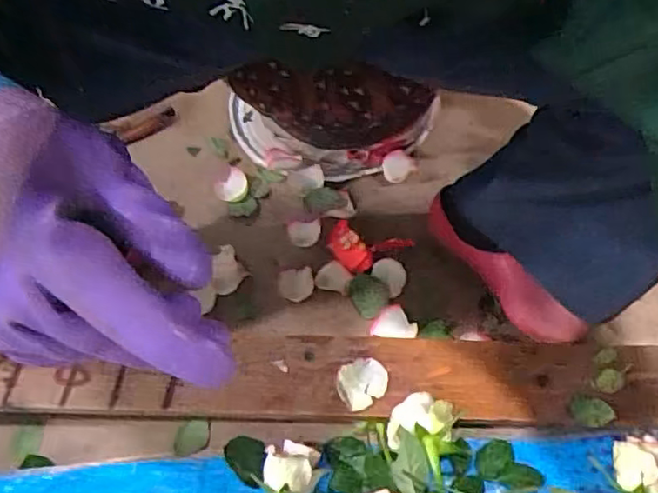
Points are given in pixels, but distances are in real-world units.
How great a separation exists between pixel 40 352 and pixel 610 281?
455 millimetres

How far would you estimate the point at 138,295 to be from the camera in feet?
0.69

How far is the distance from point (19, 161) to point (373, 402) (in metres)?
0.43

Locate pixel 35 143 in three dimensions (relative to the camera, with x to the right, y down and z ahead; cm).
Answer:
(-10.2, -3.6, 21.8)

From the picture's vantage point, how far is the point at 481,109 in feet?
2.73

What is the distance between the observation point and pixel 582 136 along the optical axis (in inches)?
17.39

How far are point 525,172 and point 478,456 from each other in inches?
11.01

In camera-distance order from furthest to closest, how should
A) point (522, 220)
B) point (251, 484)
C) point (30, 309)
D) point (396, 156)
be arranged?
point (396, 156)
point (251, 484)
point (522, 220)
point (30, 309)

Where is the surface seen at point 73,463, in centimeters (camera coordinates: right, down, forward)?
(-26.1, 22.3, 64.2)

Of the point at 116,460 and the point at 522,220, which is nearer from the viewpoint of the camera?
the point at 522,220

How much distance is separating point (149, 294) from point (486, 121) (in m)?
0.70

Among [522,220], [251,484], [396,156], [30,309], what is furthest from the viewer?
[396,156]

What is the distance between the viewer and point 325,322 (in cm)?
69.4

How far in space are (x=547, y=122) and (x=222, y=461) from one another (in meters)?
0.45

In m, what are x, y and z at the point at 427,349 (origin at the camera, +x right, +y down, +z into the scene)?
(0.100, 0.104, 0.611)

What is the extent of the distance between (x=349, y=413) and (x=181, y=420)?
0.19 meters

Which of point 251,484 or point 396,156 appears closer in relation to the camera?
point 251,484

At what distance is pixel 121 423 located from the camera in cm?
67.0

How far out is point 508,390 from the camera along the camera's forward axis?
583 mm

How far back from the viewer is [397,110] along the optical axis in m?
0.64

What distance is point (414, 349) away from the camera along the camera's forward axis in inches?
24.00

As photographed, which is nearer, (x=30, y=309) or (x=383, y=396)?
(x=30, y=309)

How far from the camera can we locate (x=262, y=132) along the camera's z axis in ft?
2.83
